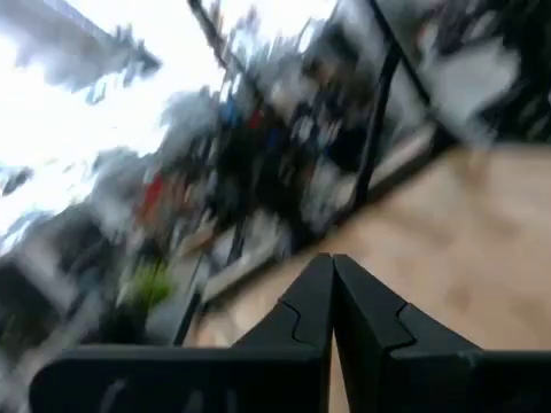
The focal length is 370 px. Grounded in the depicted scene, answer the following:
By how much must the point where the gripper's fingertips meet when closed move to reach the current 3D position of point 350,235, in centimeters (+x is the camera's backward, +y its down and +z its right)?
(-54.1, 3.2, 11.5)

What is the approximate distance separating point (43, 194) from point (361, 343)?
2572mm

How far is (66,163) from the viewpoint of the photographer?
7.340 ft

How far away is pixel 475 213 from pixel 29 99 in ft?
8.180

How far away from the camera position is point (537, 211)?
0.389 meters

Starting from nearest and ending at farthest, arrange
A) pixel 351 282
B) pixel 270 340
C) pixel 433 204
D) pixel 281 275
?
pixel 270 340
pixel 351 282
pixel 433 204
pixel 281 275

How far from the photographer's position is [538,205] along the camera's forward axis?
0.395 meters

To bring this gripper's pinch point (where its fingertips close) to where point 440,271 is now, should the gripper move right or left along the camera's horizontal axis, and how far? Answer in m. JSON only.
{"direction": "right", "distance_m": 0.169}

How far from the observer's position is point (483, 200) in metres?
0.480

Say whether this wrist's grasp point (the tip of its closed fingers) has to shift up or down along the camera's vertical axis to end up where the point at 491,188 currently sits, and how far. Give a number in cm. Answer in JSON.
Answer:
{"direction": "up", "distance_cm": 4.5}

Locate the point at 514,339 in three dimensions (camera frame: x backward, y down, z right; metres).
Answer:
(-0.276, 0.105, 0.189)

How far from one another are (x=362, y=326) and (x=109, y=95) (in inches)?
95.87

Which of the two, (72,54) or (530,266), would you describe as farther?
(72,54)

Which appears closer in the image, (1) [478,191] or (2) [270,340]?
(2) [270,340]

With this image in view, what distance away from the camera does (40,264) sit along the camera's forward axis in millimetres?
2278

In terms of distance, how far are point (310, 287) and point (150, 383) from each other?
0.049 metres

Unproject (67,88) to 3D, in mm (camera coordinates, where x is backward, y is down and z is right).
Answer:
(-2209, -673, -1187)

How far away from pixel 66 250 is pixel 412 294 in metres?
2.317

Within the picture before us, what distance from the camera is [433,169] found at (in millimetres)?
683

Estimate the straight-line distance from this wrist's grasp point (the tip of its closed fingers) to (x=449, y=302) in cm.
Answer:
30.4

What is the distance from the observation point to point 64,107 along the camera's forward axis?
7.278 ft

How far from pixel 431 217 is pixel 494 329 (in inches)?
9.97

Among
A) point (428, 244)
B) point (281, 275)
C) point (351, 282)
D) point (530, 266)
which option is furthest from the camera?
point (281, 275)

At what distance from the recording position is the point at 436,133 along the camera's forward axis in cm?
76.9

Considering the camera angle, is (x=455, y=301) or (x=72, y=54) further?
(x=72, y=54)

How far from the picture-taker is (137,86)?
7.206ft

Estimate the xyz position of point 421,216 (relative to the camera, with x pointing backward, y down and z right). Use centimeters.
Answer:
(-54.7, 1.5, 22.2)
